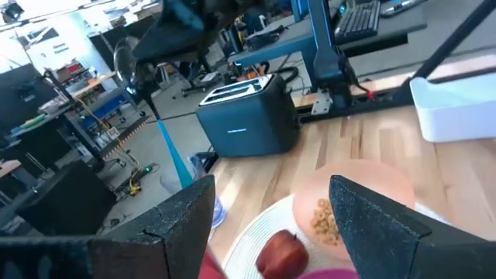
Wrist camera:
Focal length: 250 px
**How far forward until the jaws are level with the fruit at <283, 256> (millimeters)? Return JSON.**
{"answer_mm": 178}

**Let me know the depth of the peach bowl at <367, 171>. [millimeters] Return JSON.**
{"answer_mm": 423}

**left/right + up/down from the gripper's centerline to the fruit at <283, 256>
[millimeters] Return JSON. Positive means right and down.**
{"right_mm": 35, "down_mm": 214}

